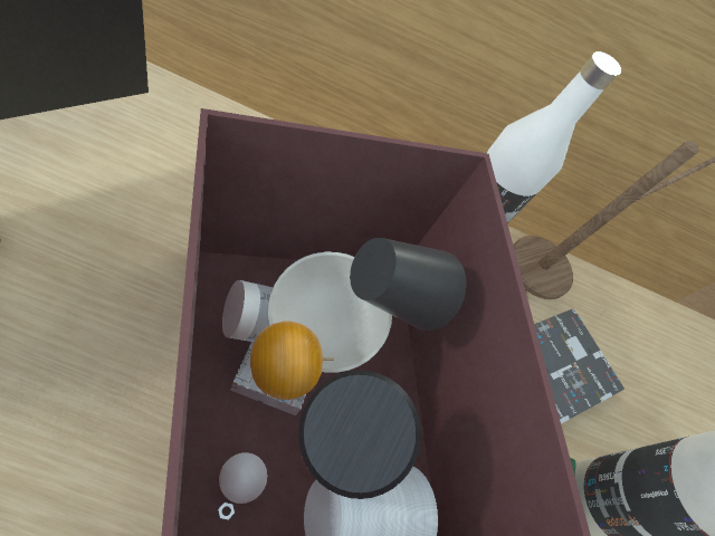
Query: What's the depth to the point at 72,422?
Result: 45.8 centimetres
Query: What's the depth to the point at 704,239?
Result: 96.2 centimetres
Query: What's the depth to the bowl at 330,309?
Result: 47.4 centimetres
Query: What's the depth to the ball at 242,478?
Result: 43.6 centimetres
